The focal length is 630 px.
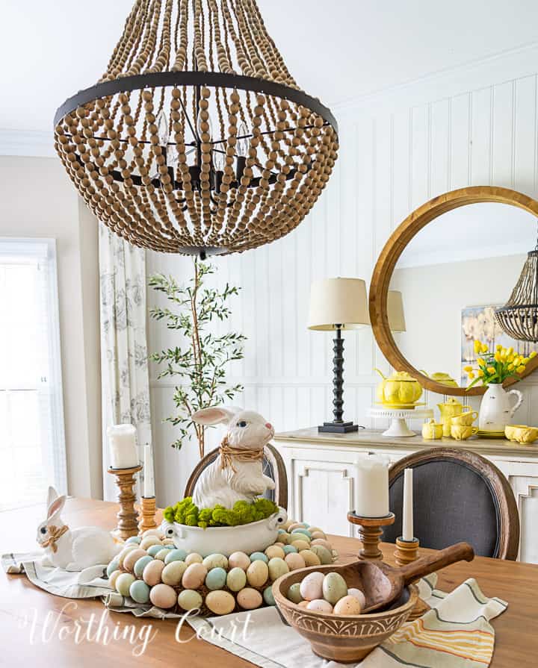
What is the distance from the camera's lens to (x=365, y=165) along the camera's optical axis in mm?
3424

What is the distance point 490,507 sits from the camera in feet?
5.15

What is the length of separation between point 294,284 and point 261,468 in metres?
2.41

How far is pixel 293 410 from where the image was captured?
12.0 feet

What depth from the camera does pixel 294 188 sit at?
4.03 feet

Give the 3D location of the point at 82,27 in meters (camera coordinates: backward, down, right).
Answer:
(-2.59, -1.26, -0.76)

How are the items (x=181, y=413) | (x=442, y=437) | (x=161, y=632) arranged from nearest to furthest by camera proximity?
(x=161, y=632), (x=442, y=437), (x=181, y=413)

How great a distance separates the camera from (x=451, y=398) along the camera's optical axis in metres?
2.96

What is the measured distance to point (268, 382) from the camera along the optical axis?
377 cm

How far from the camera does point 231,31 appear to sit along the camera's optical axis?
48.8 inches

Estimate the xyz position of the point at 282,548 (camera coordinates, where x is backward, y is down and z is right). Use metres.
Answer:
(-1.25, 0.43, 0.03)

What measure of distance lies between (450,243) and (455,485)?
5.62 feet

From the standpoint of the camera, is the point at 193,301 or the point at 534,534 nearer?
the point at 534,534

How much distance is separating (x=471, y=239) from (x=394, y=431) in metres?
1.00

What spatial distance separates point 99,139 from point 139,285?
301cm

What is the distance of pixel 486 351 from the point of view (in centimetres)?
293

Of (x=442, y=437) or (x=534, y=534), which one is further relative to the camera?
(x=442, y=437)

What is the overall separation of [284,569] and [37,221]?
3171 millimetres

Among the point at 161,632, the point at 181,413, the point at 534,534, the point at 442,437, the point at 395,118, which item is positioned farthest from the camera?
the point at 181,413

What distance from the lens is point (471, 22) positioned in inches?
103

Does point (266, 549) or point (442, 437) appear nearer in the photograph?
point (266, 549)

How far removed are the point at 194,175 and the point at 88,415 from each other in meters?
2.96

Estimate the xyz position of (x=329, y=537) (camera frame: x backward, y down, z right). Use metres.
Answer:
(-1.65, 0.53, 0.16)
